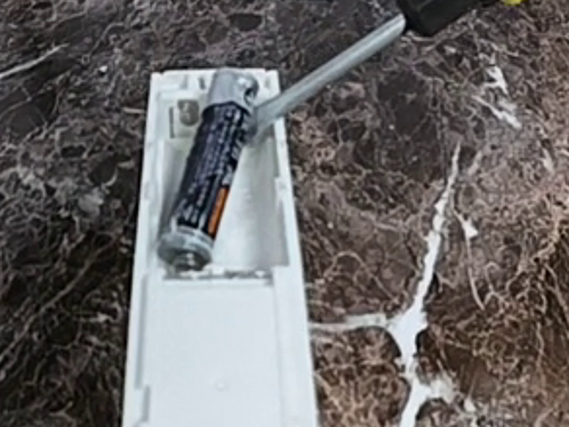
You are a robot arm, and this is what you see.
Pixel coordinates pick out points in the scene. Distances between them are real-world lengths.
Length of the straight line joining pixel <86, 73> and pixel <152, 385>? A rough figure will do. 236 millimeters.
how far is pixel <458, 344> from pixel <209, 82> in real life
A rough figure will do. 154 millimeters.
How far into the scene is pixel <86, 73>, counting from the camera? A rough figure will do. 299 millimeters.
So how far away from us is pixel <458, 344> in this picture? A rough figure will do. 248 millimeters.
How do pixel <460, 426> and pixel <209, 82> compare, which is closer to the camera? Pixel <209, 82>.
